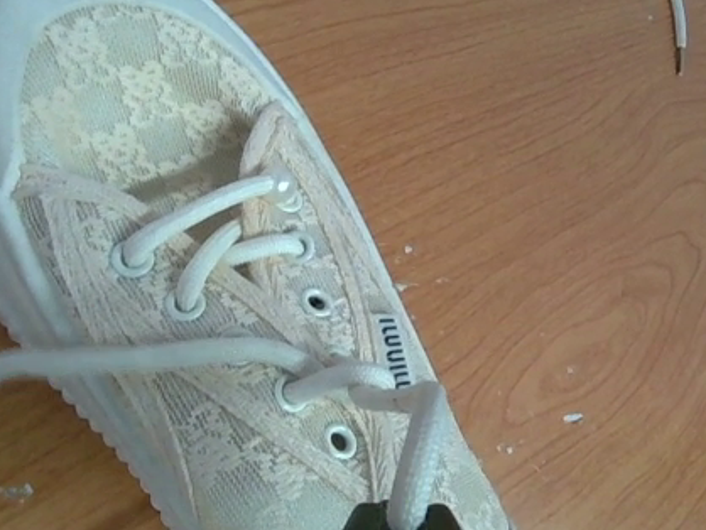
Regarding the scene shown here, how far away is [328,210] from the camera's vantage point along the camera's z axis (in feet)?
0.60

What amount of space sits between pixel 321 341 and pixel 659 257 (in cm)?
21.8

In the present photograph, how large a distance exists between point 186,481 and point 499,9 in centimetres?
26.2

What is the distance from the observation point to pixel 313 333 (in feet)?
0.52

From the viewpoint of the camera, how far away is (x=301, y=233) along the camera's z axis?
0.17 m

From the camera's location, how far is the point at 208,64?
0.18 metres

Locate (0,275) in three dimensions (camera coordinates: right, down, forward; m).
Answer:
(-0.079, 0.003, 0.154)

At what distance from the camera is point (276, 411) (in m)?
0.14

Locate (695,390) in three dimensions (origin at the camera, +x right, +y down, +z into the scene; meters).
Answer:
(0.159, 0.058, 0.292)

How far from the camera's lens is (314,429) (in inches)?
5.80

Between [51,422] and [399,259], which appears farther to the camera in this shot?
[399,259]

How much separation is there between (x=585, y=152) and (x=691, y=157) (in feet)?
0.27

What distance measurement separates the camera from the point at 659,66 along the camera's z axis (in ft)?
1.18

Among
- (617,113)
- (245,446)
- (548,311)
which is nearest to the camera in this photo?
(245,446)

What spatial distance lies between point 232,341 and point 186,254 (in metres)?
0.03

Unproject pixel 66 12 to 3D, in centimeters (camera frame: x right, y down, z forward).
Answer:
(-6.7, -6.0, 16.4)

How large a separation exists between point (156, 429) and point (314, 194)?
75mm

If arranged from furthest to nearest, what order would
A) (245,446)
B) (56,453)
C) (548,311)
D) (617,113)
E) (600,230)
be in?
(617,113)
(600,230)
(548,311)
(56,453)
(245,446)

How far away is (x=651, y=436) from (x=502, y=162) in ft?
0.44

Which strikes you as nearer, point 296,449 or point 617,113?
point 296,449

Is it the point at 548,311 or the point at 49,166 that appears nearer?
the point at 49,166

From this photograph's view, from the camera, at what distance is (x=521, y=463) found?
0.780 feet

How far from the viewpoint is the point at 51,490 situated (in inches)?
6.79
